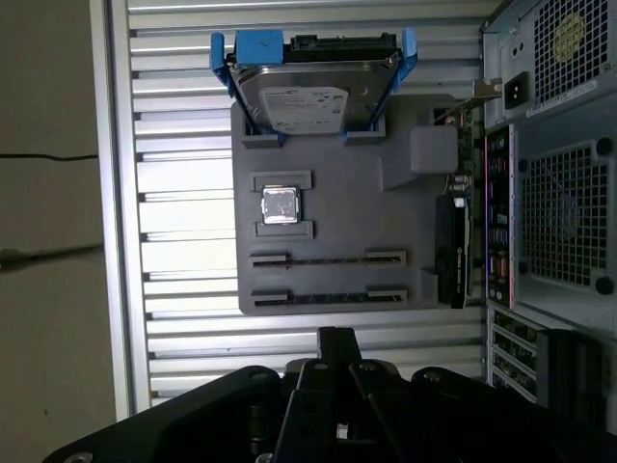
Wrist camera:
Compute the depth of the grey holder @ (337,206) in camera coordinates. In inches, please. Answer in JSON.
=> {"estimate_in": 14.4}
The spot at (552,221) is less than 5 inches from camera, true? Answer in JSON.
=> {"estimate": false}
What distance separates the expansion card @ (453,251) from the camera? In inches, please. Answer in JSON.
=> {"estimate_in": 11.9}
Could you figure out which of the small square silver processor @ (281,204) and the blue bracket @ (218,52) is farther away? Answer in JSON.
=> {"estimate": "small square silver processor"}
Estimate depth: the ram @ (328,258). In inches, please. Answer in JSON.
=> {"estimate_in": 14.5}
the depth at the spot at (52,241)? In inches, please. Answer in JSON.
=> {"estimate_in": 45.4}
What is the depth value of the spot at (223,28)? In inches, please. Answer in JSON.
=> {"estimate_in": 14.4}
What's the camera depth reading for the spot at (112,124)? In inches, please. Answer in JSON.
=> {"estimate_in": 14.5}
